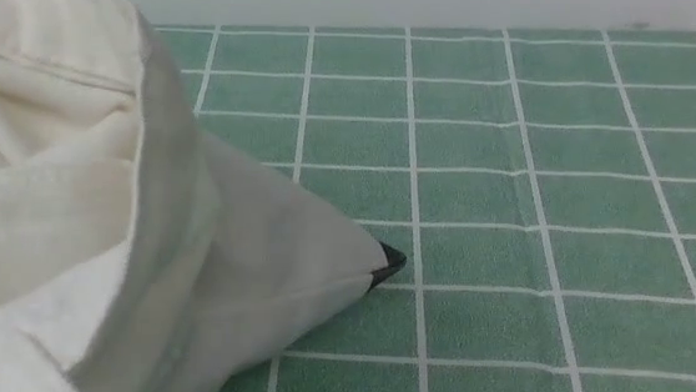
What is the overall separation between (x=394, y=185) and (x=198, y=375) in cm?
17.1

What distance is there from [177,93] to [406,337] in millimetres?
161

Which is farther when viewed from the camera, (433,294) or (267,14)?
(267,14)

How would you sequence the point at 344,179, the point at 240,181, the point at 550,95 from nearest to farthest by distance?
the point at 240,181, the point at 344,179, the point at 550,95

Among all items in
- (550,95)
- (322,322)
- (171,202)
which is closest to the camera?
(171,202)

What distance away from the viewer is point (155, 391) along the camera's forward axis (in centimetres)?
29.3

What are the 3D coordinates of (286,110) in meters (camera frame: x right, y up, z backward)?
(-0.028, 0.039, -0.517)

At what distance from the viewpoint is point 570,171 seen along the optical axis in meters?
0.48

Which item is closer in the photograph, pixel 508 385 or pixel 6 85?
pixel 6 85

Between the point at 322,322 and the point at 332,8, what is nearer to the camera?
the point at 322,322

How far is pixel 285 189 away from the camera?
0.36 meters

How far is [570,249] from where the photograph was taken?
0.43 meters

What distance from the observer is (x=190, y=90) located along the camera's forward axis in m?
0.53

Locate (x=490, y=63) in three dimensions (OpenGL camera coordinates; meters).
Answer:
(0.068, 0.064, -0.557)

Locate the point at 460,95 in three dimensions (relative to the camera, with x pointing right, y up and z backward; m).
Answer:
(0.052, 0.046, -0.531)

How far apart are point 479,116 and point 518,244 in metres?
0.10

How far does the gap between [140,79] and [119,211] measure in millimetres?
33

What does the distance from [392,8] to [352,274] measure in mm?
254

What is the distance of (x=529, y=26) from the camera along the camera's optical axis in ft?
1.93

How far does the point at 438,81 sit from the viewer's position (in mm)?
542

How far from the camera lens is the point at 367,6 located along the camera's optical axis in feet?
1.90

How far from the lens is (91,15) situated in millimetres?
271

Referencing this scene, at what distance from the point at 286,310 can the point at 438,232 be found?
0.385 feet
